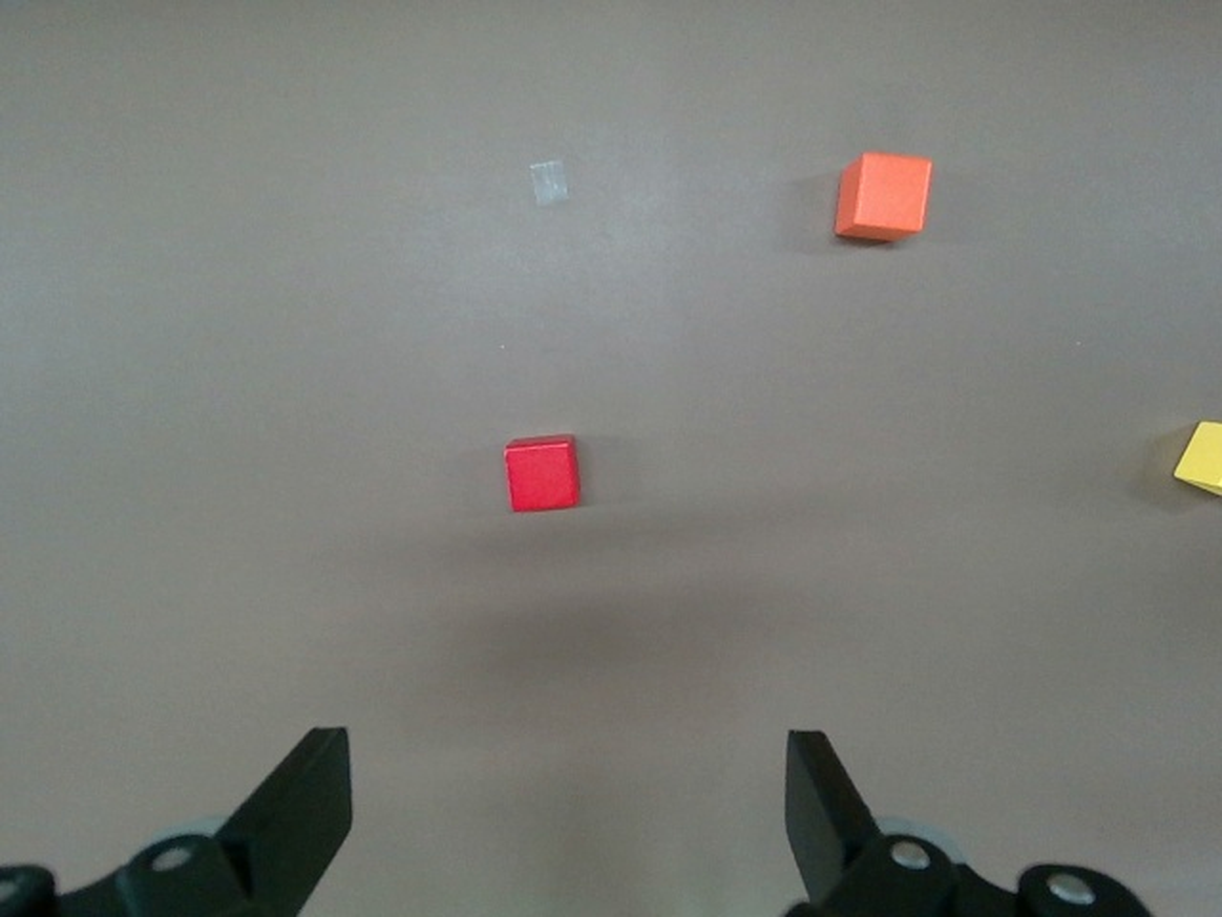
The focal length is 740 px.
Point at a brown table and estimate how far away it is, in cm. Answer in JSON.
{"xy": [230, 383], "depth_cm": 57.5}
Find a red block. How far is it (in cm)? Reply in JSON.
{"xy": [543, 474], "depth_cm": 54.3}
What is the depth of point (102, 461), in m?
0.583
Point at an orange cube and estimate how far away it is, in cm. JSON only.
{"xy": [883, 193], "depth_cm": 51.7}
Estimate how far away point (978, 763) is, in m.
0.636
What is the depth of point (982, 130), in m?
0.552
